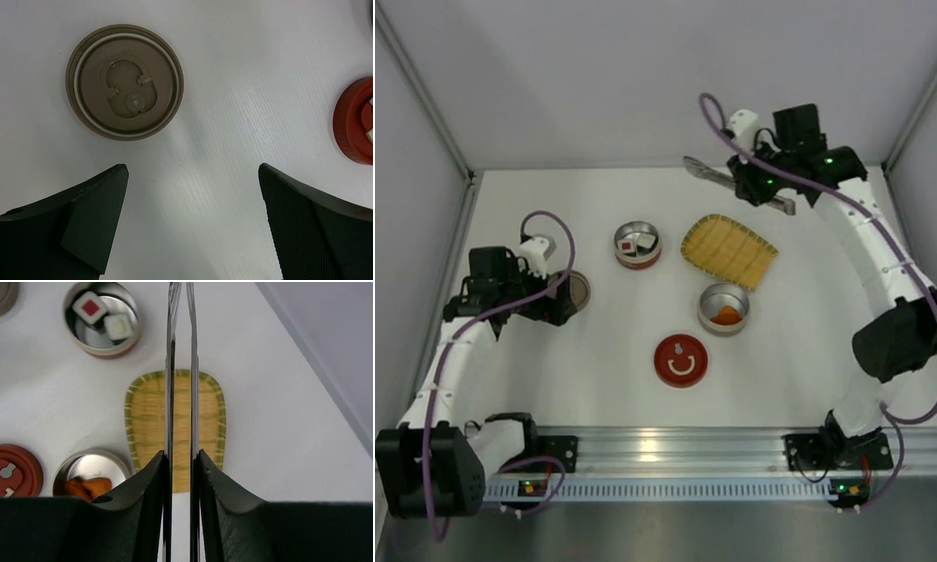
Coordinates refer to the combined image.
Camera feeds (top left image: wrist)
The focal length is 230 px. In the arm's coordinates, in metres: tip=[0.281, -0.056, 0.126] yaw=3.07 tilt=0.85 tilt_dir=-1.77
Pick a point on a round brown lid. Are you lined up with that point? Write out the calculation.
Round brown lid: at (124, 81)
Spot straight below the gripper: (178, 154)
Gap right in the image ≈ -0.057 m
Gap up in the image ≈ 0.079 m
Image right, in the arm's axes = (cos(yaw), sin(yaw)) = (cos(3.07), sin(3.07)) = (-0.997, 0.072)
Image up, in the arm's axes = (-sin(yaw), cos(yaw)) = (-0.072, -0.997)
Move = gap right · image right + gap up · image up = -0.057 · (-0.997, 0.072) + 0.079 · (-0.072, -0.997) = (0.051, -0.083) m
Goal = tip + move = (0.281, -0.056) + (0.051, -0.083) = (0.332, -0.139) m
Distance to move = √(0.051² + (-0.083)²) = 0.097 m
Lined up (within 0.02 m)? 0.097 ≥ 0.02, so no
